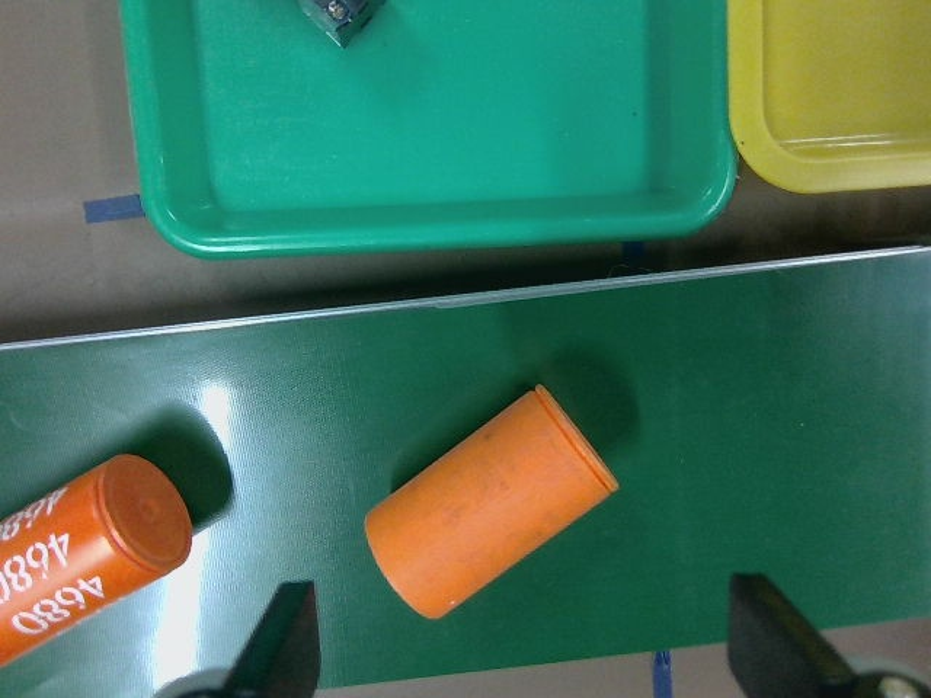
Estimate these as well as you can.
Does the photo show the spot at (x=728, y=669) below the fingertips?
Yes
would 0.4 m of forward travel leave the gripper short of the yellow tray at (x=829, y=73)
No
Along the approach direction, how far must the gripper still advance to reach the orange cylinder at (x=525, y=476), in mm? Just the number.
71
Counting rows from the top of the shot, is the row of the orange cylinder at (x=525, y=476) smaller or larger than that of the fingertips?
Smaller
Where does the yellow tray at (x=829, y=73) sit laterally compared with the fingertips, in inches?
6.0 to the right
